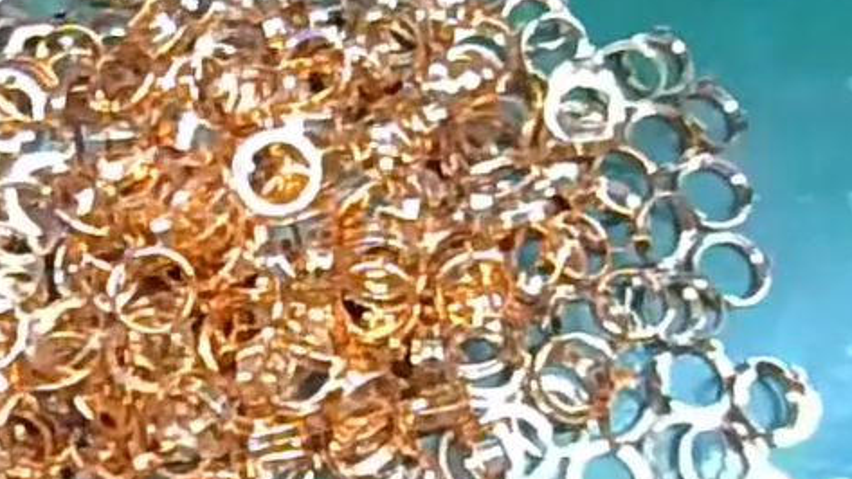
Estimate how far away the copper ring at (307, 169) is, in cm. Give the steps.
Opposite edges: (285, 124), (285, 219)
Physical size ≈ 3.1 cm
Size in pixels = 219 − 124 = 95 px
Focal length ≈ 1080 px
Depth = focal length × physical size / size in pixels = 1080 × 3.1 / 95 = 35.2 cm
